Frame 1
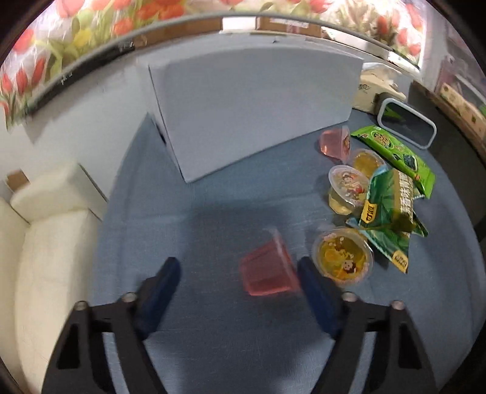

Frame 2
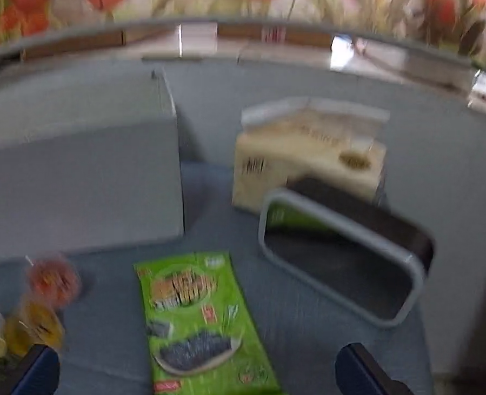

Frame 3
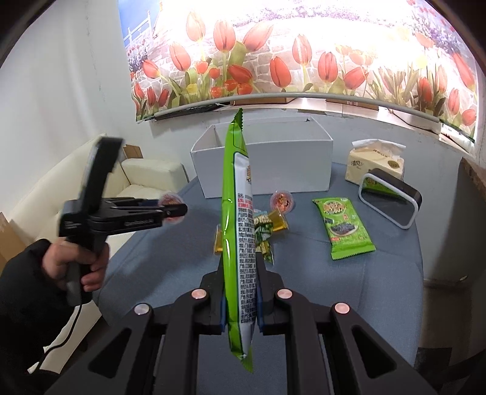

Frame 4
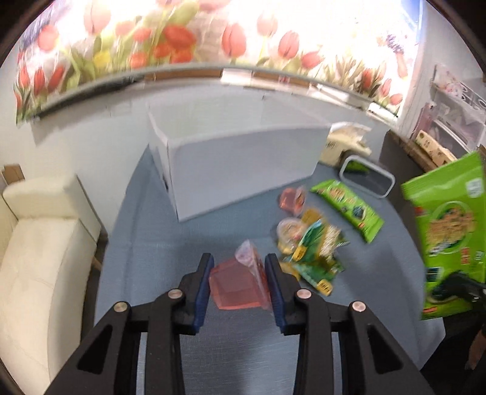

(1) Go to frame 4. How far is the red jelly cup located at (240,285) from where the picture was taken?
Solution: 3.9 inches
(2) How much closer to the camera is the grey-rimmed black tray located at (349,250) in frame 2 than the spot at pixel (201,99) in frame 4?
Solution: 4.2 inches
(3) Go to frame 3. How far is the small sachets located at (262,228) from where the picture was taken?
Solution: 10.9 inches
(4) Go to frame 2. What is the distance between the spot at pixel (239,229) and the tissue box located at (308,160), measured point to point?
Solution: 3.7 inches
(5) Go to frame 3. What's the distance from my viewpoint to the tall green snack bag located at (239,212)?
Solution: 3.3 inches
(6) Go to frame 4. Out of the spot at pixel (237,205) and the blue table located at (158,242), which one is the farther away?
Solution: the spot at pixel (237,205)
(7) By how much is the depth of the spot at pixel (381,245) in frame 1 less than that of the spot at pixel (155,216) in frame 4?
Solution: 5.8 inches
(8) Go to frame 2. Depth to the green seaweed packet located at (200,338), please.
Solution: 7.6 inches
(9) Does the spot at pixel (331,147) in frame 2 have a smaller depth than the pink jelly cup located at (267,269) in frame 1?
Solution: nope
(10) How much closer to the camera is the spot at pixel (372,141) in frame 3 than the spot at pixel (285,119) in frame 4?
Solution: 3.0 inches
